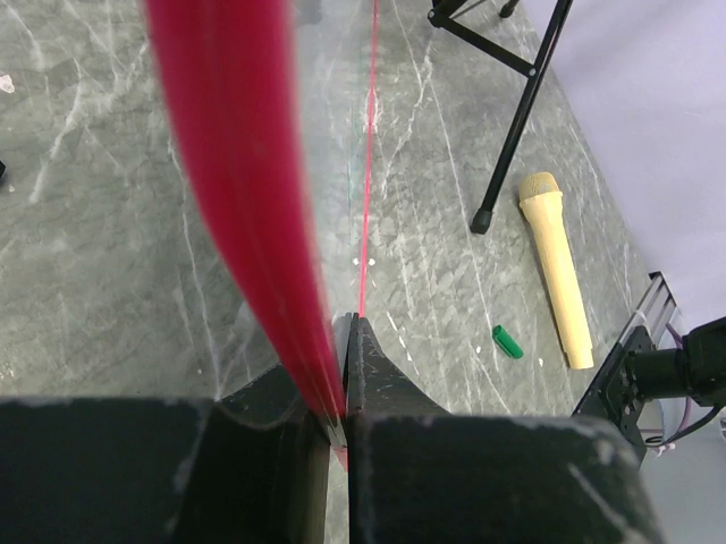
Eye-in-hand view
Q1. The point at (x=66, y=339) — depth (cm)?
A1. 22.3 centimeters

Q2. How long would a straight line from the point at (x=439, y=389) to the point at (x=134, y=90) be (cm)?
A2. 31.8 centimeters

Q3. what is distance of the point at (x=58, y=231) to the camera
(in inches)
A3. 9.2 inches

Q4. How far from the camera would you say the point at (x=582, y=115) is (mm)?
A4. 785 millimeters

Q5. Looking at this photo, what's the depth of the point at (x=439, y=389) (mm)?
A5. 378 millimeters

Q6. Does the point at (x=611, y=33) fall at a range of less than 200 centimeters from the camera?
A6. yes

